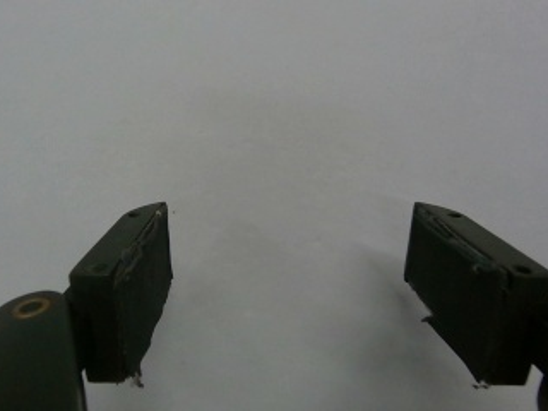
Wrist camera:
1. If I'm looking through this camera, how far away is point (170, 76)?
~15.4 centimeters
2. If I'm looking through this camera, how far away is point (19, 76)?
~15.3 centimeters
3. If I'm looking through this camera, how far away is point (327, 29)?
~16.8 centimeters
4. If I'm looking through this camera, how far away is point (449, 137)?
~14.0 centimeters
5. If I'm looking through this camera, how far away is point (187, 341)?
~10.5 centimeters
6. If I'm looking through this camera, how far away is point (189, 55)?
~16.0 centimeters
